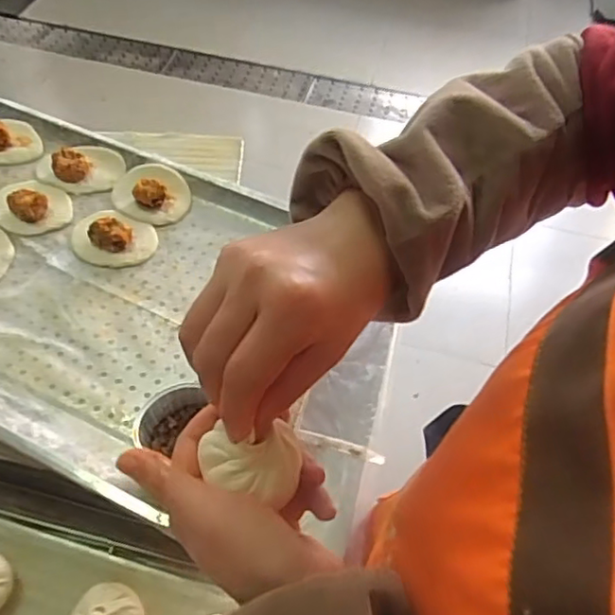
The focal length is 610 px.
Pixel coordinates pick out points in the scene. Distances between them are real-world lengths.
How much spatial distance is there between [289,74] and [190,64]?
38.6cm

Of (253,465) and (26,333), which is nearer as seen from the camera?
(253,465)

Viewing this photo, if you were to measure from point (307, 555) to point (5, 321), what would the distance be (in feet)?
1.571

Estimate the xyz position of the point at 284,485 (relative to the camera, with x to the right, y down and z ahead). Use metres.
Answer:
(-0.011, 0.087, 0.301)

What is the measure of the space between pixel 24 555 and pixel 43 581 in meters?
0.028

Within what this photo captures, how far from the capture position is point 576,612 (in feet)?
0.613

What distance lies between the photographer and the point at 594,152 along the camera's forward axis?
36.2cm

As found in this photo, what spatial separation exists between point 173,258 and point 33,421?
23.7 cm

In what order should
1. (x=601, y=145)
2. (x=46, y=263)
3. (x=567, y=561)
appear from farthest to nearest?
(x=46, y=263)
(x=601, y=145)
(x=567, y=561)

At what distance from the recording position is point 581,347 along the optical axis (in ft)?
0.772

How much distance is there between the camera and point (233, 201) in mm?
748

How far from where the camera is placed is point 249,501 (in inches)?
11.19

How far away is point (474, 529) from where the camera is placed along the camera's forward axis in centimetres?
24.2

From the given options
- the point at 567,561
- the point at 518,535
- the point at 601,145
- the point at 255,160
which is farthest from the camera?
the point at 255,160

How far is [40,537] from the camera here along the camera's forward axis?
0.536 metres

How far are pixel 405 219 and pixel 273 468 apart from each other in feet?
0.441

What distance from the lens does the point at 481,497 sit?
0.812 feet

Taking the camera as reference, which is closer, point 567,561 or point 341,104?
point 567,561

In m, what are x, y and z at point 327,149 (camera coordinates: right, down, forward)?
(0.011, -0.082, 0.318)

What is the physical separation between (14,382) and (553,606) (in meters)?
0.529

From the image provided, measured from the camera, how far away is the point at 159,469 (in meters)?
0.287

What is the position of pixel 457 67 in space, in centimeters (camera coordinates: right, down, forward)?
(66.4, -106.3, 271.7)

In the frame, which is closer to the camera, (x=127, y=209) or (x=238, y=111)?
(x=127, y=209)
